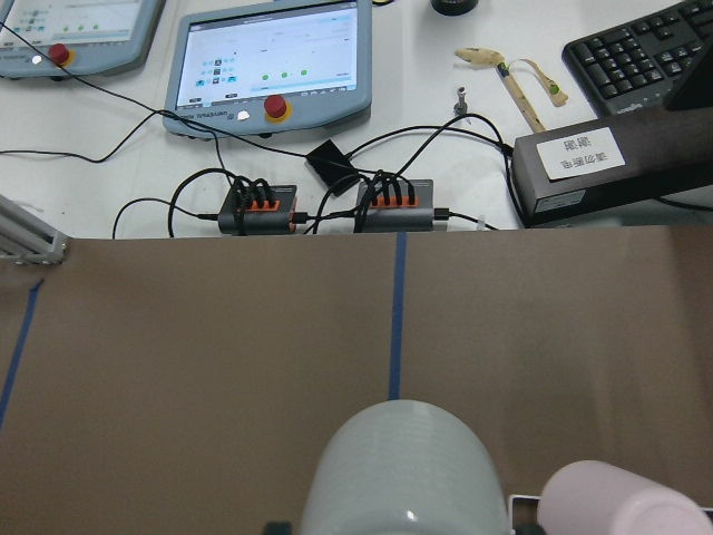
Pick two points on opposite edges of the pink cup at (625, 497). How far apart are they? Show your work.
Physical size ≈ 8.8 cm
Endpoints: (541, 497), (687, 497)
Apparent size = 687 − 541 = 146 px
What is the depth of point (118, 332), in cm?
52.8
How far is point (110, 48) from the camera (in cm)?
79.5
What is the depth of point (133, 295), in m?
0.541
